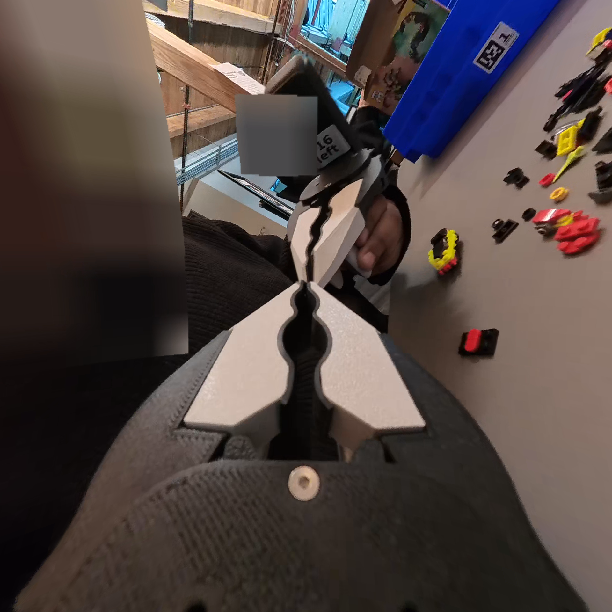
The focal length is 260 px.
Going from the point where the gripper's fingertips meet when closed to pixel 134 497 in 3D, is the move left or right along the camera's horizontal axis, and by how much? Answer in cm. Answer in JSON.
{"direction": "left", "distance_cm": 3.4}

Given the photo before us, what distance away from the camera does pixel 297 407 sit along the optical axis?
9.20 inches

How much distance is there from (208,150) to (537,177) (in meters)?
5.024

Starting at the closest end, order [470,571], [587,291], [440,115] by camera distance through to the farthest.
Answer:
[470,571], [587,291], [440,115]

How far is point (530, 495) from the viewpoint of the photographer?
0.343 feet

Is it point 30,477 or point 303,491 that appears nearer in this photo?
point 303,491

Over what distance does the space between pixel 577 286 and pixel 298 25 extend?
668.9 centimetres

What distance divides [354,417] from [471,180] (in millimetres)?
323

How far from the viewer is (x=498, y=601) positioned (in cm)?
3.7

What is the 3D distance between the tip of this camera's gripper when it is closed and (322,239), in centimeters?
3.3

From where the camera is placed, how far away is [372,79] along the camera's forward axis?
0.453m

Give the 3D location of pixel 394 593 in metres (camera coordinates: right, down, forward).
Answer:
(0.013, 0.043, 0.038)

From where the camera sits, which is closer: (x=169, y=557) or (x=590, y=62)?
(x=169, y=557)

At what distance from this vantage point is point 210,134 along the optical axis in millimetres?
4313

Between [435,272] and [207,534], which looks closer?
[207,534]

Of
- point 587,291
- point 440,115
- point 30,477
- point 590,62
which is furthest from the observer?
point 440,115

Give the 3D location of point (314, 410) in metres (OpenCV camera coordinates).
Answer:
(0.008, 0.093, 0.230)

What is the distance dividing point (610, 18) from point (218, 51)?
5.058 meters

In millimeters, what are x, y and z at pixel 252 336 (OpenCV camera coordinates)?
(-19, 11, 92)

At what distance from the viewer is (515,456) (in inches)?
4.55

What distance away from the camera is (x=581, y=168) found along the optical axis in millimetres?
158

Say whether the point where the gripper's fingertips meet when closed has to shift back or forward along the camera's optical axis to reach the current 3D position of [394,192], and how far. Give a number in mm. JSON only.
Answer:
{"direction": "forward", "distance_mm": 89}

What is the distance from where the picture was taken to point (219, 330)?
24.9 centimetres

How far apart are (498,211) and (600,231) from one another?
9.5 cm

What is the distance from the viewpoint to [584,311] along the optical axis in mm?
118

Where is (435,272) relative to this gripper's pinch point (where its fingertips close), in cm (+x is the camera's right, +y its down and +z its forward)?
(13.2, -2.0, 10.8)

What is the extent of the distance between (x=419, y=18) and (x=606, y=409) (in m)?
0.556
